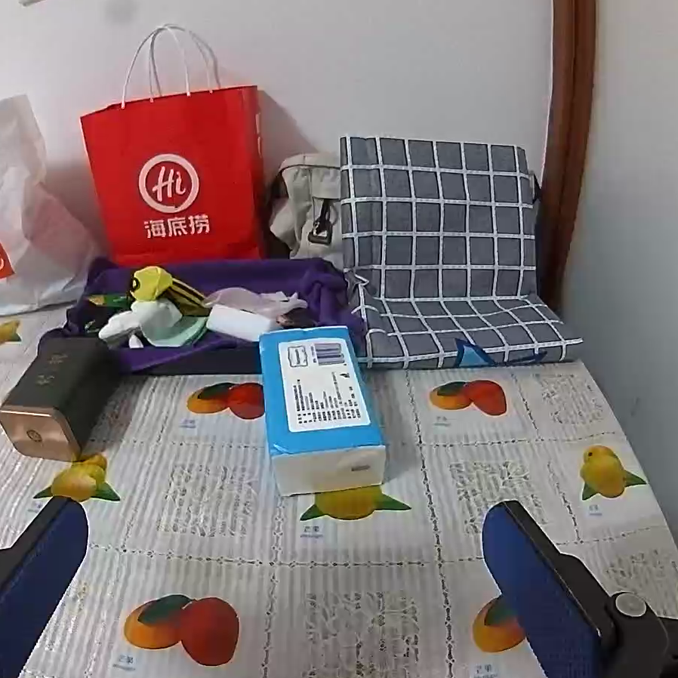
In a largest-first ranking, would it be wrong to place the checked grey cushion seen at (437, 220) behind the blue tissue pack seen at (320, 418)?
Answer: Yes.
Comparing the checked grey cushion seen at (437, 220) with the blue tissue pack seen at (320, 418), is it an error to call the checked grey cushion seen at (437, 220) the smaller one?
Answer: Yes.
